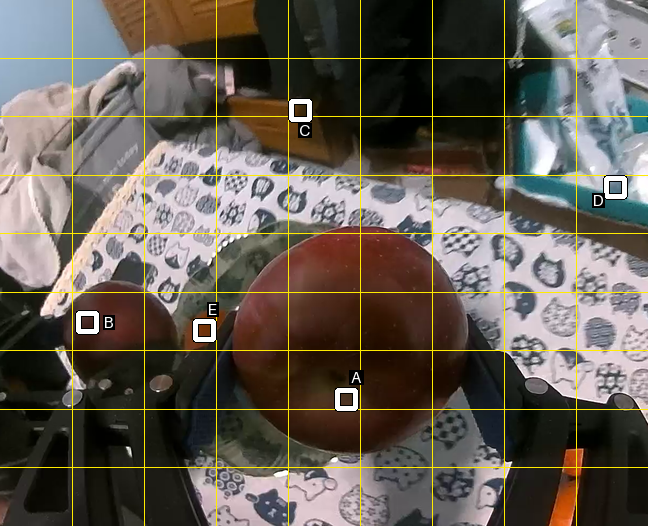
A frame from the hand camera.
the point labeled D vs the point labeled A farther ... point labeled D
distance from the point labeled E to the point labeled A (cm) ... 24.3
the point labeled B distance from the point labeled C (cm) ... 74.3
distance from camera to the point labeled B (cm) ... 13.7
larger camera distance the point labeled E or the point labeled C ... point labeled C
